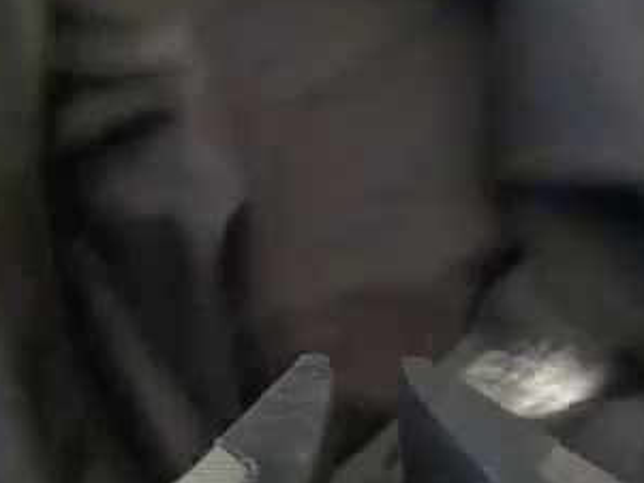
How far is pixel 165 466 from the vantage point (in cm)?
18.1

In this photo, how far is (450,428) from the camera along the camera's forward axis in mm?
77

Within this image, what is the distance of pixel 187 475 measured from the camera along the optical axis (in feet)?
0.211

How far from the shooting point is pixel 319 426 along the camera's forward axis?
0.078 metres

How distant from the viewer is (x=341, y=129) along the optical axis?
9.23 inches

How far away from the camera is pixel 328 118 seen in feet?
0.766

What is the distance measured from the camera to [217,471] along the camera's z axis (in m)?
0.065
